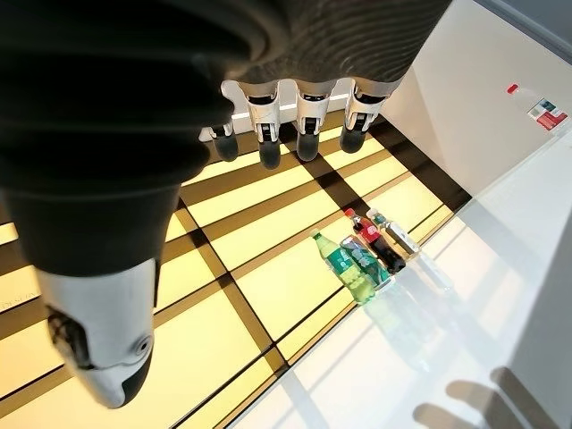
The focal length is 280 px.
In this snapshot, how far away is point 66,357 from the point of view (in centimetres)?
7.1

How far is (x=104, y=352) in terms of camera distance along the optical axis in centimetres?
7.2

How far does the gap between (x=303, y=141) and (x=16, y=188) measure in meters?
0.156

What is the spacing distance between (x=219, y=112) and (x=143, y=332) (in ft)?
0.200

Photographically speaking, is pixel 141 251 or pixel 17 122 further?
pixel 141 251

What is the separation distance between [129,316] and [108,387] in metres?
0.022

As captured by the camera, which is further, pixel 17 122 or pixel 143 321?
pixel 143 321

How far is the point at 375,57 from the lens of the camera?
0.267 feet

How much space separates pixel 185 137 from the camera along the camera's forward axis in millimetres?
62

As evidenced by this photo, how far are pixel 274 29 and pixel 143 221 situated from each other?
52 mm

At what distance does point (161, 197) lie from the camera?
2.50 inches

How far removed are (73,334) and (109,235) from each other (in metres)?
0.028

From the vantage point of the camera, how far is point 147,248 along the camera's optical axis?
68 mm

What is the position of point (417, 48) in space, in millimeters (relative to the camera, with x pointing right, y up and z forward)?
(43, 53, 82)

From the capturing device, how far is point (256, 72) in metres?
0.088

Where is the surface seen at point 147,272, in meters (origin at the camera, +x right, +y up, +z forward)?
(-0.032, -0.011, 0.072)

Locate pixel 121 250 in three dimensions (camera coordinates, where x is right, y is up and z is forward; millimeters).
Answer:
(-34, -5, 65)

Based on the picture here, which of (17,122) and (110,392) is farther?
(110,392)

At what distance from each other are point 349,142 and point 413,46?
0.090 meters

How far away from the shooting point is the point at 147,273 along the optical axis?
0.237 ft

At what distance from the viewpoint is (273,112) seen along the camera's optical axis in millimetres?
159
